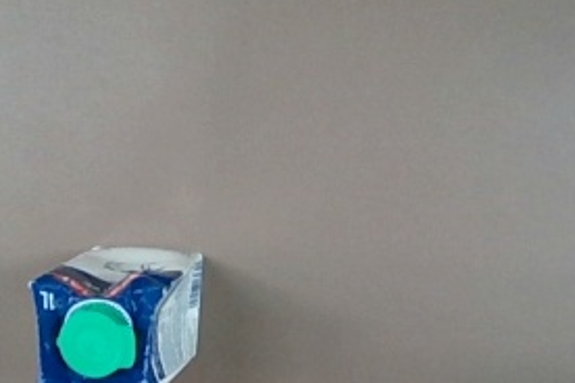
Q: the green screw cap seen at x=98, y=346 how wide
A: ~3.4cm
